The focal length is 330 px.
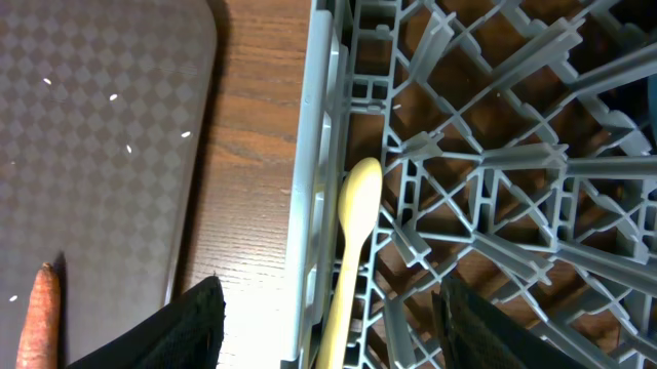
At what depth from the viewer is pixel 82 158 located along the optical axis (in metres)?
0.266

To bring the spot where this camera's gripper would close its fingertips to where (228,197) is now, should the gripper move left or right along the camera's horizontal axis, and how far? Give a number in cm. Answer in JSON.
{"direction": "left", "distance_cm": 7.4}

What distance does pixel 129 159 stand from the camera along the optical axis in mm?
261

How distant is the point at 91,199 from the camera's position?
266mm

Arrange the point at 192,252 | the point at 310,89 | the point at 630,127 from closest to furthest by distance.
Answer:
the point at 310,89
the point at 630,127
the point at 192,252

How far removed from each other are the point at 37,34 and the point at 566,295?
1.468 feet

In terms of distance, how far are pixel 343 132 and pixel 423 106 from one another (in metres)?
0.063

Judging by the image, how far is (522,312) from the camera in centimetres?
23.1

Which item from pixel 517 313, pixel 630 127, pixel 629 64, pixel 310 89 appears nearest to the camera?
pixel 310 89

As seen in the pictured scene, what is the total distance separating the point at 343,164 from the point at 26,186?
0.263 m

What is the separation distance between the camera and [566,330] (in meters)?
0.209

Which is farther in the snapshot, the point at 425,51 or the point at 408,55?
the point at 408,55

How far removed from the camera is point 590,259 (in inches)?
7.43

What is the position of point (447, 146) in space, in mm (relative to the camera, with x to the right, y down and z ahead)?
(83, -25, 228)

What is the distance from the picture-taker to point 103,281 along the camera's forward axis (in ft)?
0.877

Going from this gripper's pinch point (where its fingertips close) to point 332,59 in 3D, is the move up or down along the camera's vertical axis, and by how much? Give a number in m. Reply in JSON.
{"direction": "up", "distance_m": 0.095}

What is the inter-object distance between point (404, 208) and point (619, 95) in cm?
14.9

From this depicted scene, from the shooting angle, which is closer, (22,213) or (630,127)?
(630,127)

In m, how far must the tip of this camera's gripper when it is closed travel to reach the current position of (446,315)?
0.036

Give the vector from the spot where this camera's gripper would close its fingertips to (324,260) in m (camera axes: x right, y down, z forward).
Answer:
(0.000, 0.011, 0.103)

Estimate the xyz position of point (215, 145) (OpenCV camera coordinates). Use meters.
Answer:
(-0.085, -0.029, 0.256)

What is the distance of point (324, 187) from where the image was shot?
177mm

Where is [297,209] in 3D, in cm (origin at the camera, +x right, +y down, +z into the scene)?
(-1.2, 1.2, 14.8)

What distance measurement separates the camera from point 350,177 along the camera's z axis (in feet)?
0.704

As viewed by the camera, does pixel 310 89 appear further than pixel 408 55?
No

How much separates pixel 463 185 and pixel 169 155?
21.5 cm

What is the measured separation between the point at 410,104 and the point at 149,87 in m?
0.199
